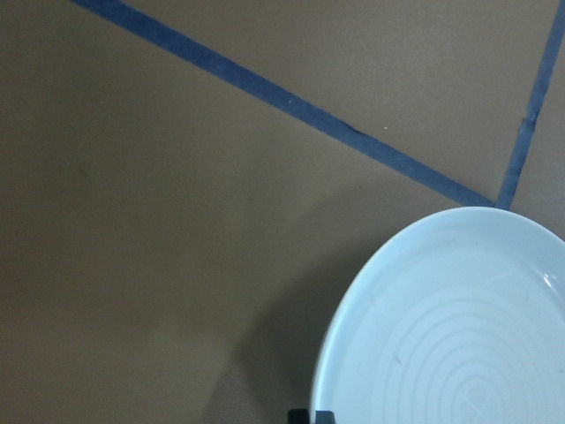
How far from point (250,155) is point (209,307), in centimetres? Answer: 7.1cm.
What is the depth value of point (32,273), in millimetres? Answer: 162mm.
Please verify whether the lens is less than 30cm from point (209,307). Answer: Yes.
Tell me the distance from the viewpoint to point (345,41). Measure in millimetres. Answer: 199mm.
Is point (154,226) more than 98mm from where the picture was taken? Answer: Yes.
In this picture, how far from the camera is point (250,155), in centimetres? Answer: 18.6cm.
